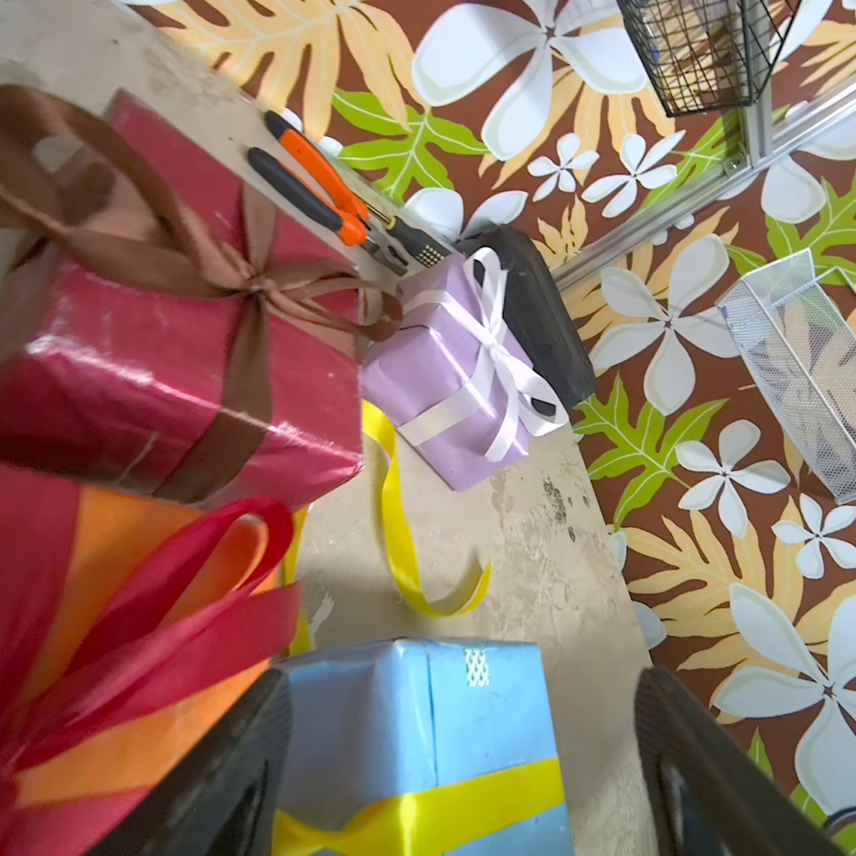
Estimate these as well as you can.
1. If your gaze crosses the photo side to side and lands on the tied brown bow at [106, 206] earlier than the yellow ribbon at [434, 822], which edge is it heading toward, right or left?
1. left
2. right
2.
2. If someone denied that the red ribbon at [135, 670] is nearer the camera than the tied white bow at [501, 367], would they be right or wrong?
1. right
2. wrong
2.
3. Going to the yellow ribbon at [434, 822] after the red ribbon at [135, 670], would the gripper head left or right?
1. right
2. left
1.
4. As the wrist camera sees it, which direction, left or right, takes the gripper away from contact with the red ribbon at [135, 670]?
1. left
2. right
2.
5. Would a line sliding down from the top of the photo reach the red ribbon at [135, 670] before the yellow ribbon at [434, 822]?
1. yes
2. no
1.
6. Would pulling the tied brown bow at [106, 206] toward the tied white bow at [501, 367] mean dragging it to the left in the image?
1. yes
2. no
2.
